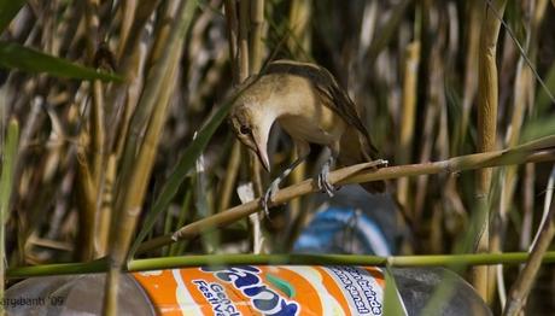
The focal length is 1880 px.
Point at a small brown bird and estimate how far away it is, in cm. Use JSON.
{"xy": [303, 120], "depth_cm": 96.6}
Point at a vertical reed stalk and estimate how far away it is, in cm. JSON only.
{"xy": [408, 117], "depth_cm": 110.5}
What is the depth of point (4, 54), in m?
0.710
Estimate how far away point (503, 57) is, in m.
1.049
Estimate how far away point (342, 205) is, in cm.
106.4
